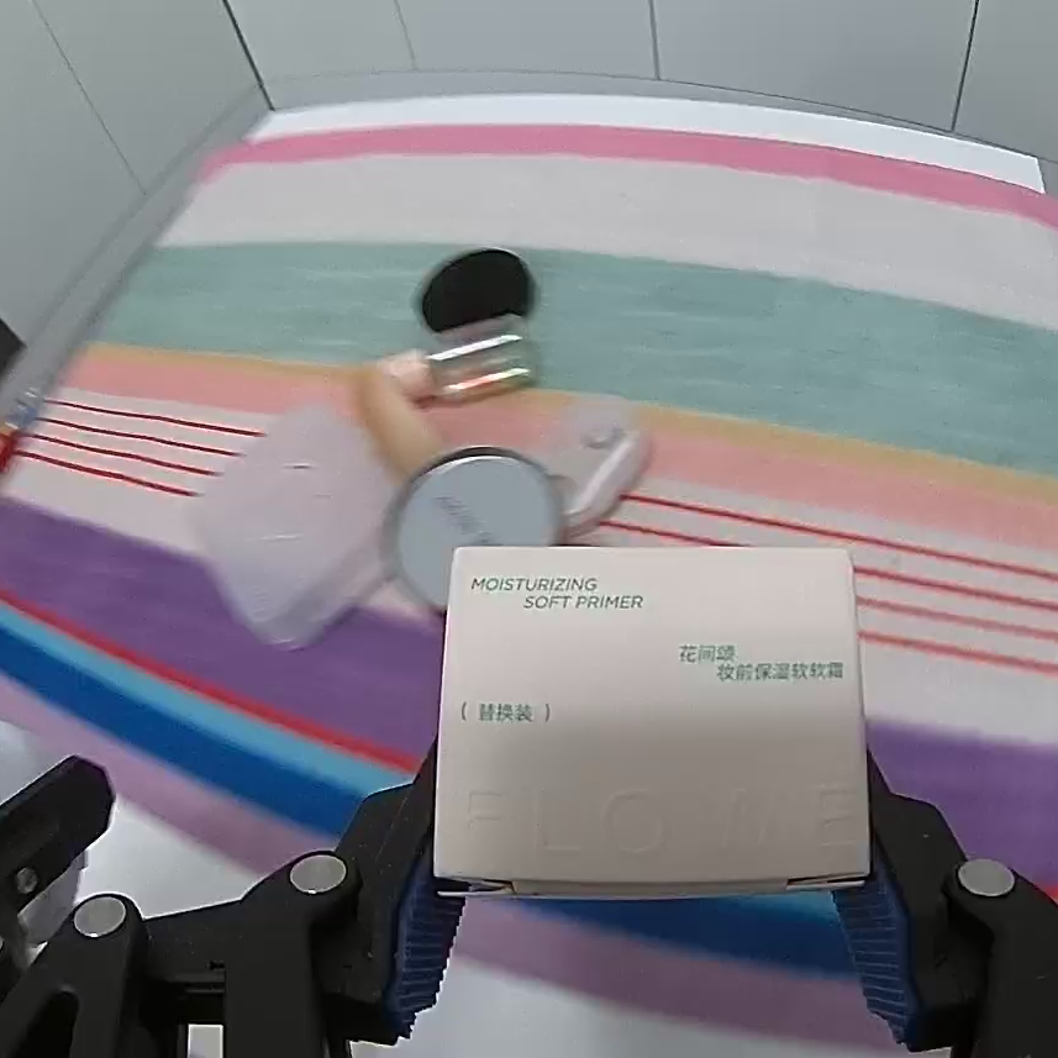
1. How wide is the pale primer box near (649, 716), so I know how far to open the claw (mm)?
About 49 millimetres
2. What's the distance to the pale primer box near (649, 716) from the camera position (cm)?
About 9 centimetres
